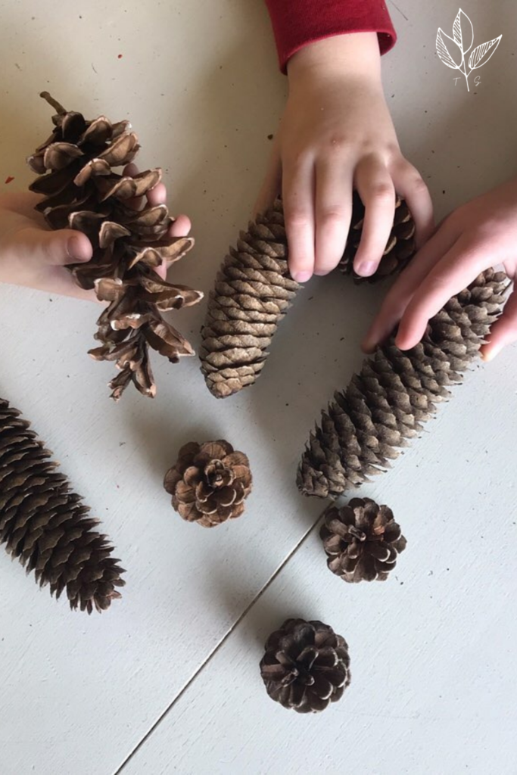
how far is it the pine cone @ (116, 241) to the small round pine cone @ (305, 666)
Reply in plain English.
Best guess: 20.9 centimeters.
What's the range from the camera to the pine cone @ (116, 241)? Reply in plain English.
36.5 centimeters.
What is the direct line distance between the spot at pixel (35, 466) and the spot at pixel (117, 658)? Reply in plain English.
Around 10.0 centimeters, point to point.
Tell me the distance from the viewpoint to the small round pine cone @ (305, 666). Reply in plain English.
Roughly 41.4 centimeters from the viewpoint.
